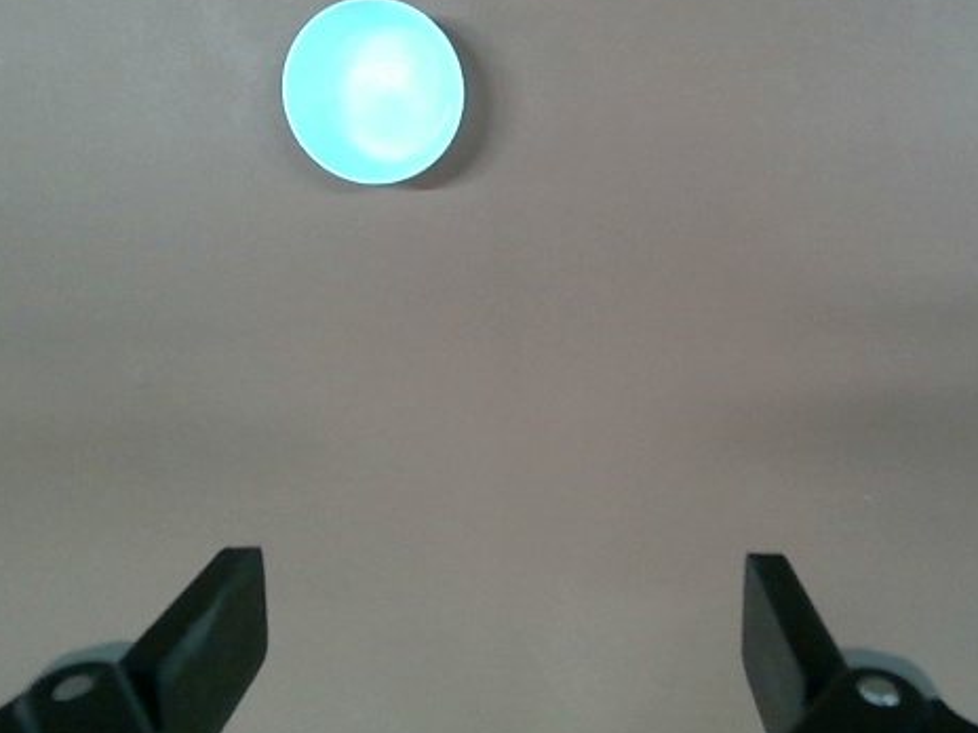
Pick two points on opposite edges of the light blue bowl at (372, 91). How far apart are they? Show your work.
True span ~ 11.8 cm
Edges: (283, 90), (462, 90)
Apparent span = 462 - 283 = 179 px
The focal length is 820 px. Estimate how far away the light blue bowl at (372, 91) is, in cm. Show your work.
Depth = focal length * true span / apparent span = 820 * 11.8 / 179 = 54.1 cm
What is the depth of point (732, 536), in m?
0.62
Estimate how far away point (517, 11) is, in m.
0.56
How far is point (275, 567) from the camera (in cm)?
64.1
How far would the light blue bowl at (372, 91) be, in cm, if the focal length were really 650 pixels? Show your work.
Depth = focal length * true span / apparent span = 650 * 11.8 / 179 = 42.8 cm
